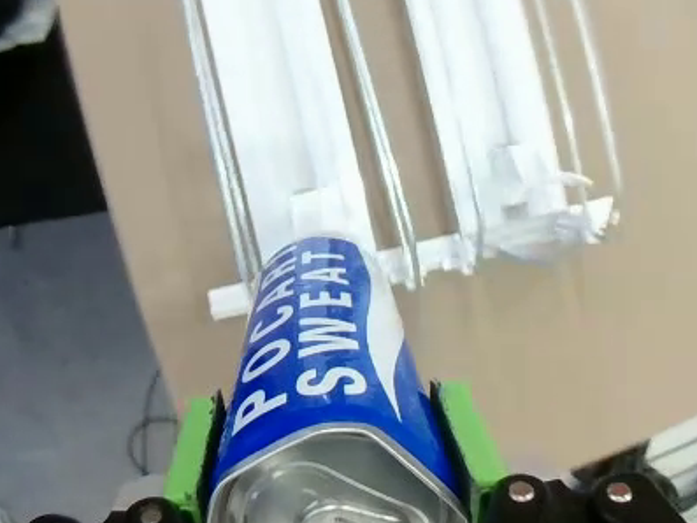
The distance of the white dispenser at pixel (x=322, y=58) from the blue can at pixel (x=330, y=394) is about 26.1 cm.
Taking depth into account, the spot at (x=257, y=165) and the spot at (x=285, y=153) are 1.7 cm apart.
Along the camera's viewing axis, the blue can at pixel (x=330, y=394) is 12.4 cm out.
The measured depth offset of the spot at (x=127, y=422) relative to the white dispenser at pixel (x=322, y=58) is 95.5 cm.
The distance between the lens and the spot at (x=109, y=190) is 35.4 cm.
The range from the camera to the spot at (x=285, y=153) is 35.1 cm.
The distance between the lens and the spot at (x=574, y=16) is 35.3 cm.
